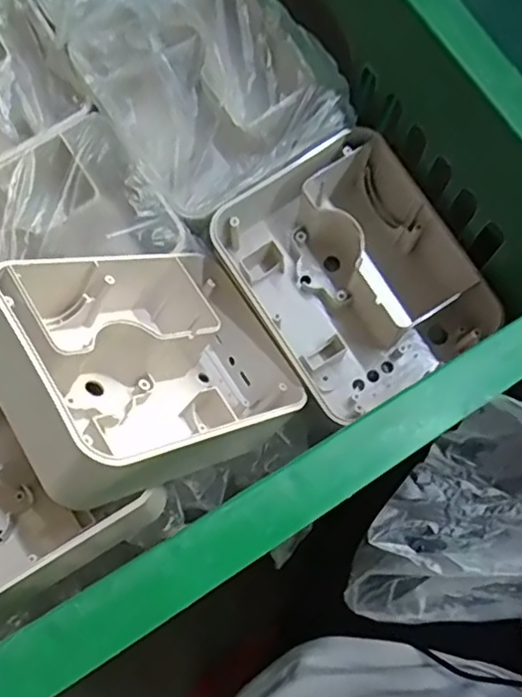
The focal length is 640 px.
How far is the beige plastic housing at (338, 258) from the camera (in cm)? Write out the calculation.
Edge pixels: (283, 168), (426, 375)
Physical span ≈ 13.0 cm
Span in pixels = √((426 − 283)² + (375 − 168)²) = 252 px
Distance from the camera = focal length × physical span / span in pixels = 640 × 13.0 / 252 = 33.0 cm
